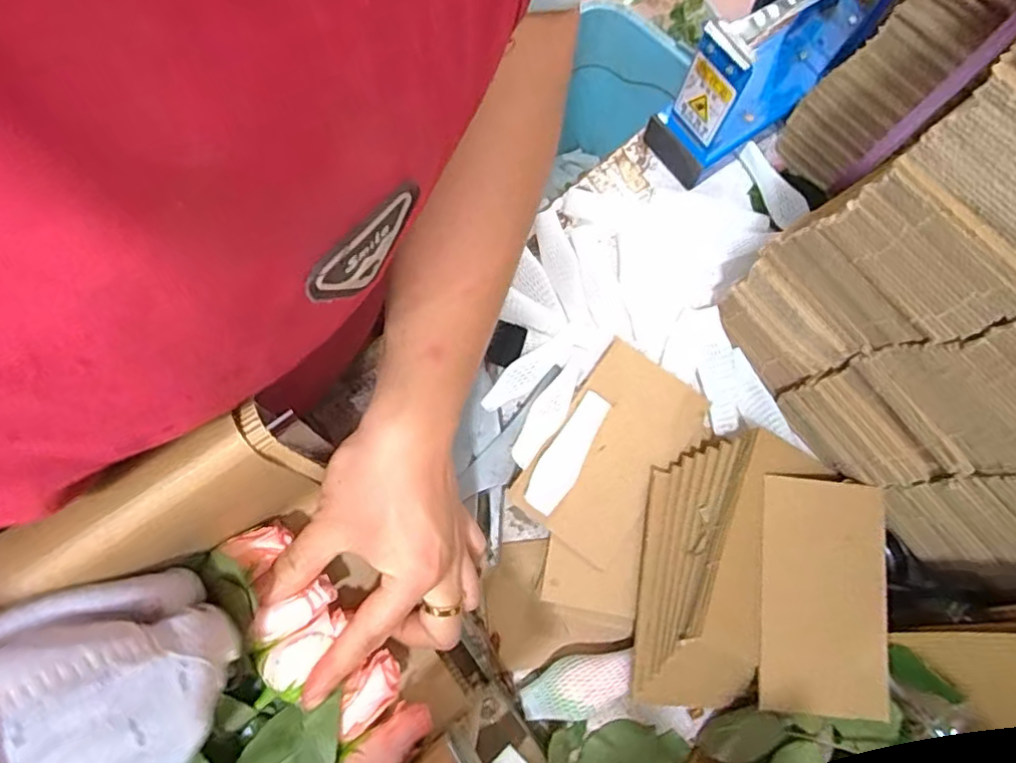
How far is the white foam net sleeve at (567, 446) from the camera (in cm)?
39.2
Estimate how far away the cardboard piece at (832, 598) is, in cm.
36.6
